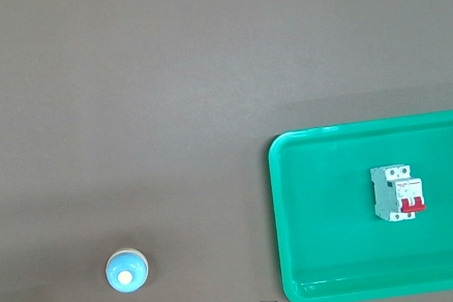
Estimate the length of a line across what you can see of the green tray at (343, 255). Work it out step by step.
True size ≈ 26.5 cm
Opposite edges: (378, 120), (400, 295)
Size in pixels = √((400 - 378)² + (295 - 120)²) = 176 px
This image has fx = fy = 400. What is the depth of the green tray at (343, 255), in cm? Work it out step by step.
Depth = focal length · true size / size in pixels = 400 · 26.5 / 176 = 60.2 cm
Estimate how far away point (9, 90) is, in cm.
60.1
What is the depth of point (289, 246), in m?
0.608
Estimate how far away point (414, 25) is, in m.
0.593
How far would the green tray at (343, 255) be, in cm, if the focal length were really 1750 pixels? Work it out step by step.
Depth = focal length · true size / size in pixels = 1750 · 26.5 / 176 = 263.5 cm
